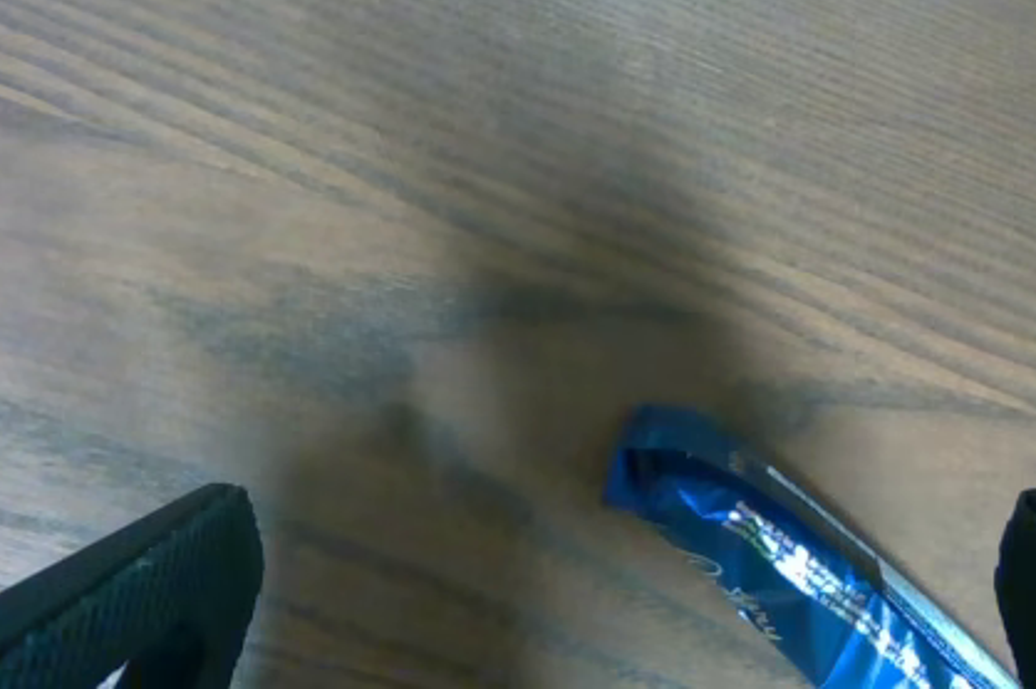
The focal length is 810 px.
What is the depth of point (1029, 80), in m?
0.277
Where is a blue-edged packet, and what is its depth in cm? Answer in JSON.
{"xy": [811, 588], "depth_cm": 18.1}
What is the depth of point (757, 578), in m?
0.184
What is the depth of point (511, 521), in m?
0.186
